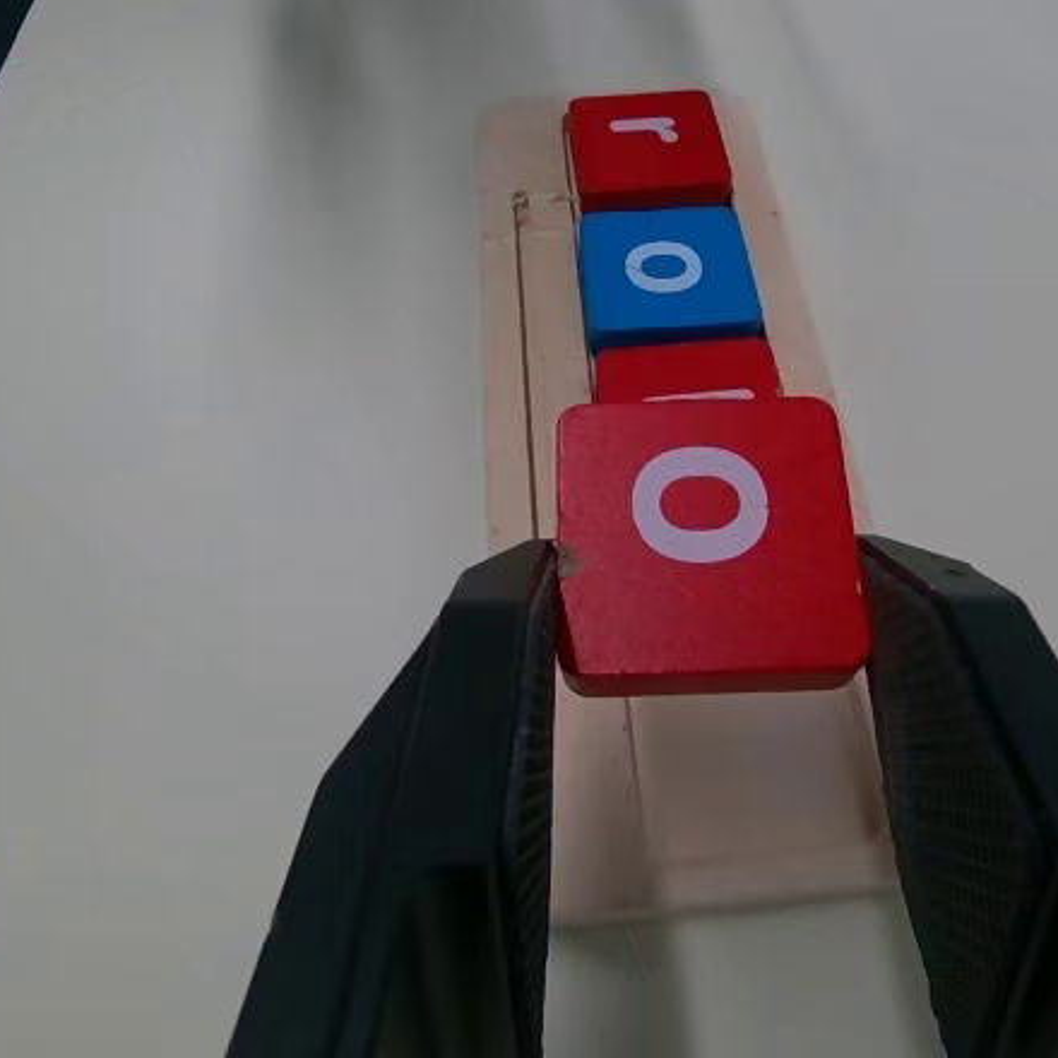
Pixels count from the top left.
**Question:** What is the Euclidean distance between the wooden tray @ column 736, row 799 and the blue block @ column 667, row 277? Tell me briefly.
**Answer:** Best guess: 3.7 inches.

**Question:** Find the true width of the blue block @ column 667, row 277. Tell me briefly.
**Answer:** 1.2 inches or so.

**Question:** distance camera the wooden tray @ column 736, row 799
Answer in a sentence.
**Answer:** The depth is 5.4 inches.

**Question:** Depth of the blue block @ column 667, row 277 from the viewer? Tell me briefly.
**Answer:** About 7.0 inches.

